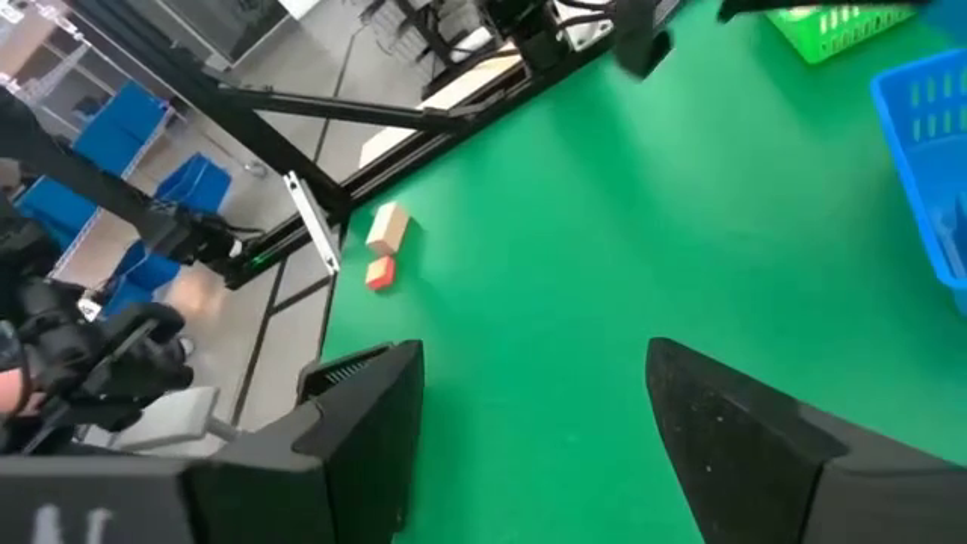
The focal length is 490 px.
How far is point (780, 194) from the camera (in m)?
0.344
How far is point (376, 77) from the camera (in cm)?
307.1
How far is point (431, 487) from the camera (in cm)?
38.1
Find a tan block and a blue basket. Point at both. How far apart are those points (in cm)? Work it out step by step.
Tan block: at (384, 241), depth: about 57.6 cm
Blue basket: at (922, 89), depth: about 27.9 cm
Difference in the image plane: about 37.7 cm
Depth difference = 57.6 - 27.9 = 29.7 cm
Total distance = sqrt(difference in the image plane^2 + depth difference^2) = sqrt(37.7^2 + 29.7^2) = 48.0 cm
